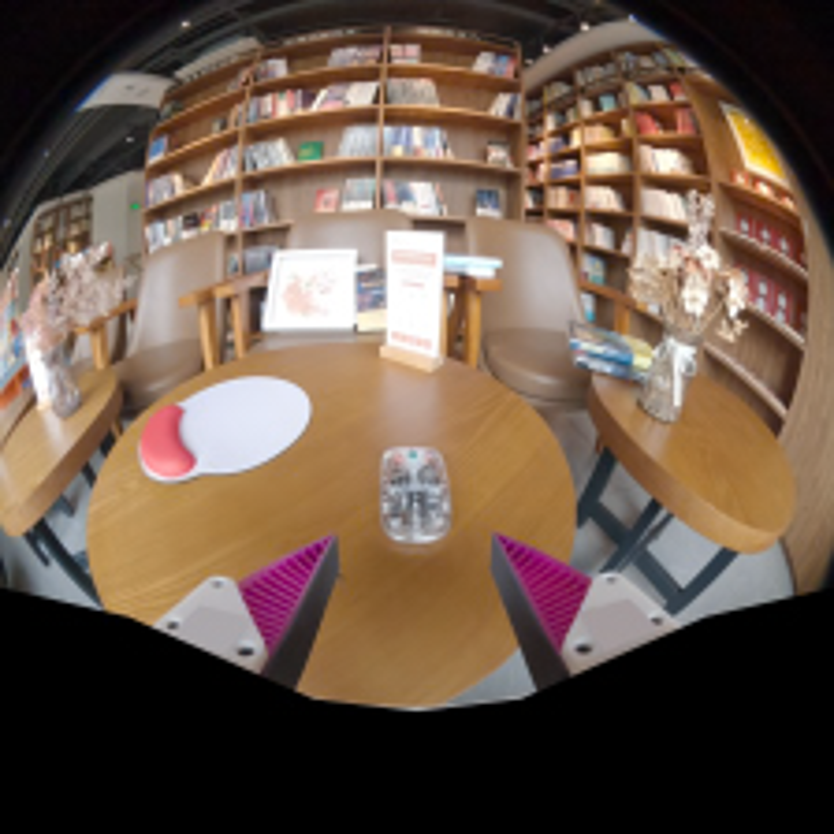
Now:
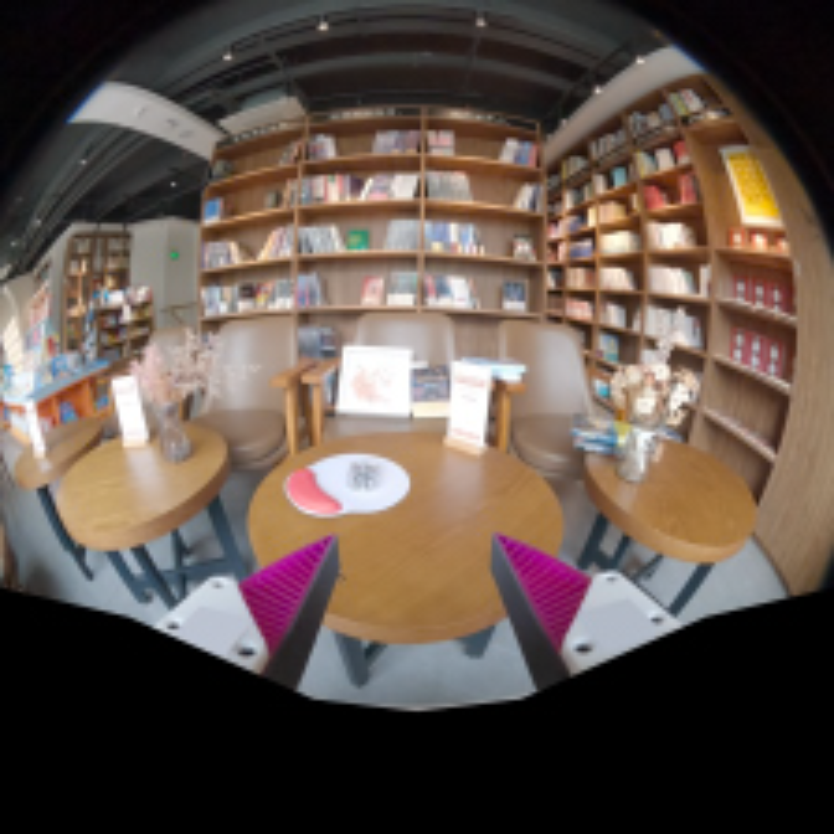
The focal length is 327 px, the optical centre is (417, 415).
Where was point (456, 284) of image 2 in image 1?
[419, 190]
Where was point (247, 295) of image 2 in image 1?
[191, 225]
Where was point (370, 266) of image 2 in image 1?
[324, 177]
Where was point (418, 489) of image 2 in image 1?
[321, 430]
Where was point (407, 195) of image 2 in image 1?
[365, 102]
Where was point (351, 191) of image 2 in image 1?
[303, 104]
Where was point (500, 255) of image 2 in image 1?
[472, 159]
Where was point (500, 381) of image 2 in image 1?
[467, 277]
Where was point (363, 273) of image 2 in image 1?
[315, 186]
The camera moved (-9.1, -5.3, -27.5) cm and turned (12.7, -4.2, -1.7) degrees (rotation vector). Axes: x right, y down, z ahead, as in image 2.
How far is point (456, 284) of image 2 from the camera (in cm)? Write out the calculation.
Same point in image 1: (419, 190)
Lens distortion: too large to triangulate
Depth ≈ 213.7 cm
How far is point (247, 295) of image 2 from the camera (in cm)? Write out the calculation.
Same point in image 1: (191, 225)
Lens distortion: too large to triangulate
Depth ≈ 219.2 cm
